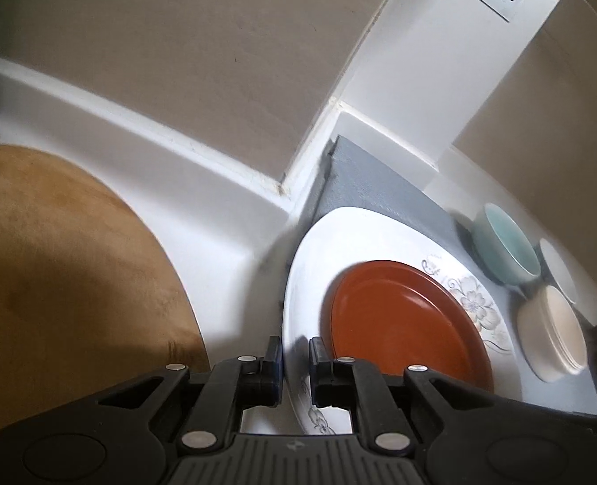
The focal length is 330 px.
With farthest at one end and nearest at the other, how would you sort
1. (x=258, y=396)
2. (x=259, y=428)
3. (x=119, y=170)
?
(x=119, y=170)
(x=259, y=428)
(x=258, y=396)

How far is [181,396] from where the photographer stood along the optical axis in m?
0.080

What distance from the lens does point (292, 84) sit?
0.537 ft

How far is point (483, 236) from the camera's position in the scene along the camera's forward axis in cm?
36.7

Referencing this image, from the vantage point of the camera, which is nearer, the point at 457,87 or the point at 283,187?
the point at 283,187

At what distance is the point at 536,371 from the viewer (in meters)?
0.302

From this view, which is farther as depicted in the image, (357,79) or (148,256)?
(357,79)

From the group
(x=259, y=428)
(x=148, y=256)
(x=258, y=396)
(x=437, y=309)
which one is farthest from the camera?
(x=437, y=309)

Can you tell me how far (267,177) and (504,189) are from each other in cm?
51.5

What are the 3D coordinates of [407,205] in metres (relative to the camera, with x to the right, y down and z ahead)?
(0.126, -0.044, 0.367)

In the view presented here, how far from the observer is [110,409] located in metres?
0.064

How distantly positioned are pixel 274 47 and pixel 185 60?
5.6cm

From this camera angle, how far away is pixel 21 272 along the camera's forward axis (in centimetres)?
13.4

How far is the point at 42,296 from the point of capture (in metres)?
0.133

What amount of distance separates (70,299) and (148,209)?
9.3cm

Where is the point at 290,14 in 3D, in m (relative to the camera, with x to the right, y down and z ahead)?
(-0.004, -0.115, 0.138)

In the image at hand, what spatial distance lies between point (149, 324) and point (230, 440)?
0.114 meters

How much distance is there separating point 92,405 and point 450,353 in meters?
0.228

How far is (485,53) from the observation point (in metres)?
0.287

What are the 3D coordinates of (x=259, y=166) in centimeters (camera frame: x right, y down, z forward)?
(-2.4, -4.8, 20.3)

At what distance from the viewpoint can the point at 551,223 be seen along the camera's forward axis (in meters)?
0.534

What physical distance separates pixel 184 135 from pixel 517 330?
16.19 inches

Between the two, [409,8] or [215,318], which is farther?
[409,8]
